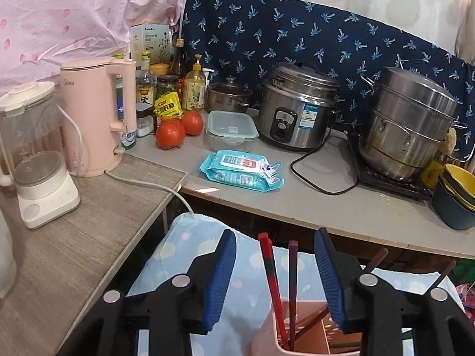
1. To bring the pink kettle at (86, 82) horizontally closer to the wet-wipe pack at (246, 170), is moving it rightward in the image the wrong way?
no
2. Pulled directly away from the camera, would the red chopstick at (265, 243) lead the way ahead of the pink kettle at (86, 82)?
no
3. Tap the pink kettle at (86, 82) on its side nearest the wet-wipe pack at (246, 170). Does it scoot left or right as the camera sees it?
left
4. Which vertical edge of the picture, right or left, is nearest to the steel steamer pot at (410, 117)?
right
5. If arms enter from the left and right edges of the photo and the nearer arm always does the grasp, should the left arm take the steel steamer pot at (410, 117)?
no
